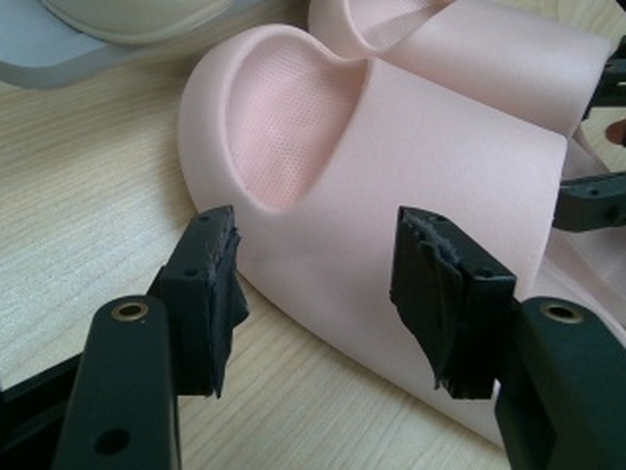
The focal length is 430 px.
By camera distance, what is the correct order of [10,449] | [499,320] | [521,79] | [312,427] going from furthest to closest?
[521,79] > [312,427] > [499,320] > [10,449]

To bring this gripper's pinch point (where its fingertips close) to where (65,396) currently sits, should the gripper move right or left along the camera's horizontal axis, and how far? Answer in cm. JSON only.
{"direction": "left", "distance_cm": 4.0}

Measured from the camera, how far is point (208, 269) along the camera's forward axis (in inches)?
2.98

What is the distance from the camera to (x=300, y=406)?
0.163 m

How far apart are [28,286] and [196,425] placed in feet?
0.243

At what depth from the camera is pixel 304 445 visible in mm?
158

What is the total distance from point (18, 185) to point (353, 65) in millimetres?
141

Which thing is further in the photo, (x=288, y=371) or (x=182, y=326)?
(x=288, y=371)

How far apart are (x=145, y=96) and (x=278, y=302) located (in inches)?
4.17

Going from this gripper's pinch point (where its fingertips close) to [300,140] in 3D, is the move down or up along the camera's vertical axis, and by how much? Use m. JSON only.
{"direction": "up", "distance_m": 0.041}

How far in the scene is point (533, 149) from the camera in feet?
0.512

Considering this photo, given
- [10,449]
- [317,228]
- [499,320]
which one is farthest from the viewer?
[317,228]

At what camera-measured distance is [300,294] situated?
0.154m

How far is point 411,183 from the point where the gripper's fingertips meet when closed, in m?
0.050

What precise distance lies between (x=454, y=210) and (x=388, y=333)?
0.049 metres

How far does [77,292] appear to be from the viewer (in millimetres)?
140

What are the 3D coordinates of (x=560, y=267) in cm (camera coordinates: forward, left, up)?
(23.1, -12.7, -1.7)

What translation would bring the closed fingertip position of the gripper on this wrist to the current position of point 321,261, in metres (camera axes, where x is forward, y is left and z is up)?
(0.034, -0.003, -0.007)

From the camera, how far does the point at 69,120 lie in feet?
0.524

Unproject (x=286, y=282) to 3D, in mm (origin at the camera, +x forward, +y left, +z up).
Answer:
(154, 10, -17)

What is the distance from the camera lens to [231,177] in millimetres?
147

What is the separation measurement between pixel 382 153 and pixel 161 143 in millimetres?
93

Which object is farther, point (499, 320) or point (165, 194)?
point (165, 194)

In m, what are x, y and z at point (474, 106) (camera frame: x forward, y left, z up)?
(0.169, -0.061, 0.049)

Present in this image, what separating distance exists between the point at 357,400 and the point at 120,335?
0.428 ft

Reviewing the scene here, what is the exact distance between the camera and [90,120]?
6.45 inches

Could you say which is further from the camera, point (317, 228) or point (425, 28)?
point (425, 28)
